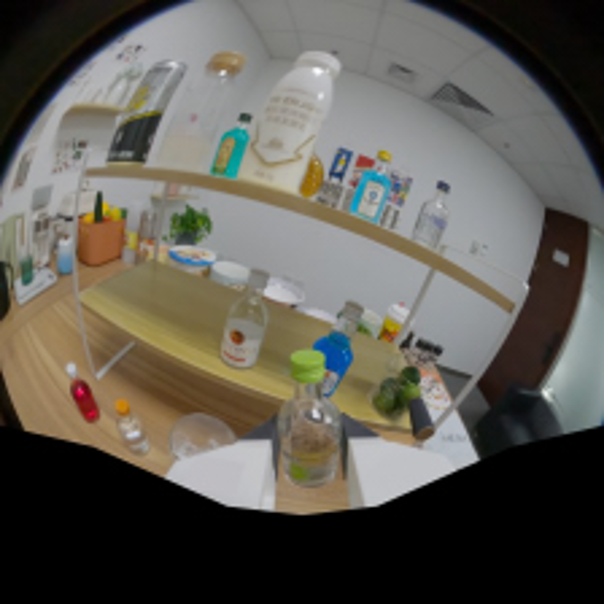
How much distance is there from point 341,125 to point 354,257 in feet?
3.88

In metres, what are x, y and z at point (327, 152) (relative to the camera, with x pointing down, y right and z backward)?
(-1.241, 0.208, -1.636)

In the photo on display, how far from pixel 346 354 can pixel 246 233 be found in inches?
76.34

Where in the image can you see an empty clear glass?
(200, 435)

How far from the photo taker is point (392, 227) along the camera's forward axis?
1817mm

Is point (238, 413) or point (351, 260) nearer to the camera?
point (238, 413)

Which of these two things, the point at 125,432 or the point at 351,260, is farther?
the point at 351,260

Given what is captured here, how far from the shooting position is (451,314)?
205.0 cm

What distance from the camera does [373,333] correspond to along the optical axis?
2.132 ft

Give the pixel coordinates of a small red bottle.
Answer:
[84, 400]

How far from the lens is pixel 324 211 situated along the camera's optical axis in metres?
0.14

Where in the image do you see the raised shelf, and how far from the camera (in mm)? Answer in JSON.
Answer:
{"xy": [338, 222], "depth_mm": 144}

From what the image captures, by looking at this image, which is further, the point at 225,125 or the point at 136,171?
the point at 225,125

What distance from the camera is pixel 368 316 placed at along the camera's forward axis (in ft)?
2.17

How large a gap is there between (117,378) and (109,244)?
1.735ft

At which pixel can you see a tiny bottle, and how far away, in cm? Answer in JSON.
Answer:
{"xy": [130, 430], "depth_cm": 18.4}

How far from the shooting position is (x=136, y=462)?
190 mm

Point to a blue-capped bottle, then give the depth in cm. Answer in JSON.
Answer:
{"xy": [335, 357], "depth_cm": 20.5}

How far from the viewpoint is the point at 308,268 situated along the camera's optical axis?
202.5 centimetres

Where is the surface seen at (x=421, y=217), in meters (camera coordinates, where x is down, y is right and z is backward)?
(-0.106, 0.146, -0.247)

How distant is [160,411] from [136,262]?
558 millimetres

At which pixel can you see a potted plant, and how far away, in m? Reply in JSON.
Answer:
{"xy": [190, 225], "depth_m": 1.264}

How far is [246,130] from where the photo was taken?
0.782ft
